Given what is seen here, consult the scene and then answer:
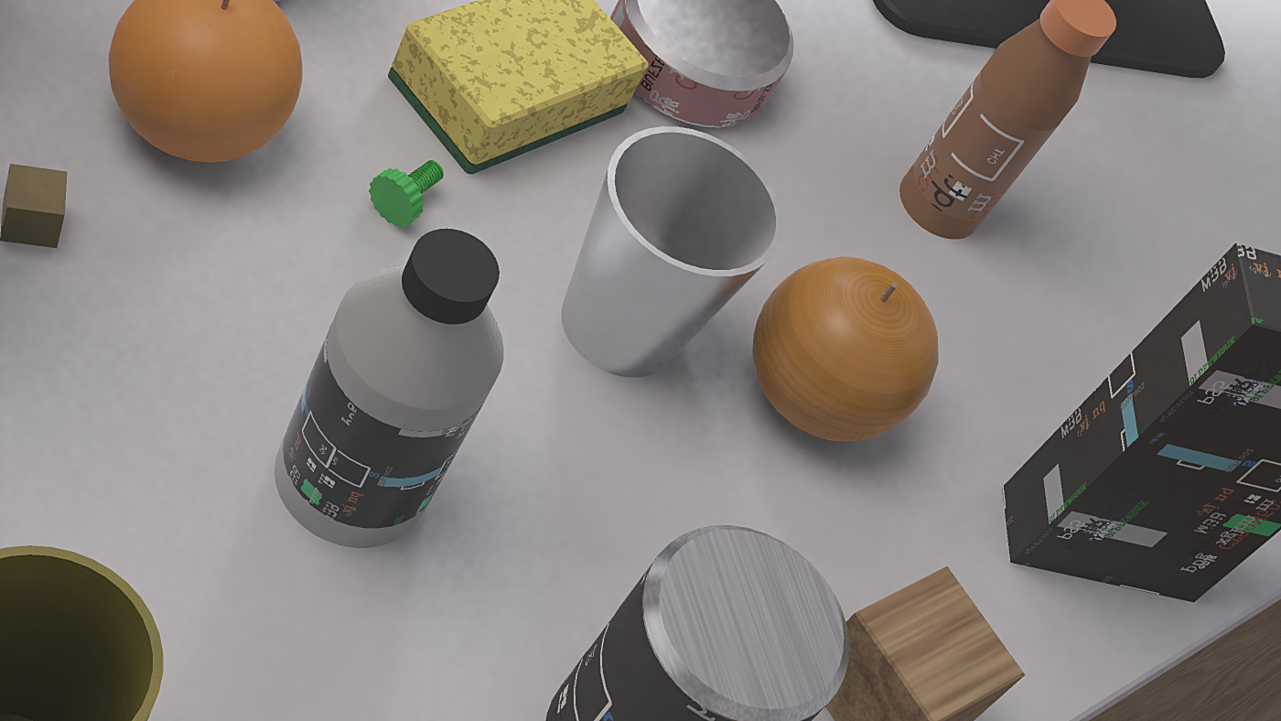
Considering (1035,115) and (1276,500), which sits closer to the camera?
(1276,500)

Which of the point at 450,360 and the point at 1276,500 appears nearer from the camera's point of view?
the point at 450,360

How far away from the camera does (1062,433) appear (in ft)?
2.81

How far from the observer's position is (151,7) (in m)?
0.80

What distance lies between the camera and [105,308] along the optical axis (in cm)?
78.3

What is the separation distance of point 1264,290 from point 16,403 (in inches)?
18.04

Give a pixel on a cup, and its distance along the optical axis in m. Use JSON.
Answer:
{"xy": [687, 220], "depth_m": 0.855}

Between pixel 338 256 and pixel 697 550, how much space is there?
0.778 feet

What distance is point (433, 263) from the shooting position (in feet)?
2.21

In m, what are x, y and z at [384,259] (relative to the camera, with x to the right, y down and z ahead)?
(-0.106, -0.042, 0.846)

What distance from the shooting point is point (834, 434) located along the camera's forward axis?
847 mm

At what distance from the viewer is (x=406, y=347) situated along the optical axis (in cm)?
68.2

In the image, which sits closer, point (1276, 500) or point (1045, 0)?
point (1276, 500)

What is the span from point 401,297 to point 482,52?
0.23 meters

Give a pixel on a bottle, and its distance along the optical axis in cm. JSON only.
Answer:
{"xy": [1005, 118], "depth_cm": 91.4}

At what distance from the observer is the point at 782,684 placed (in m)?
0.66

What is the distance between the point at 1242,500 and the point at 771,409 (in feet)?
0.65

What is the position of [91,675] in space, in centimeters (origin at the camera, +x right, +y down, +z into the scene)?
(-17.2, 9.8, 63.9)

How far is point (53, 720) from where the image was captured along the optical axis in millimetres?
672
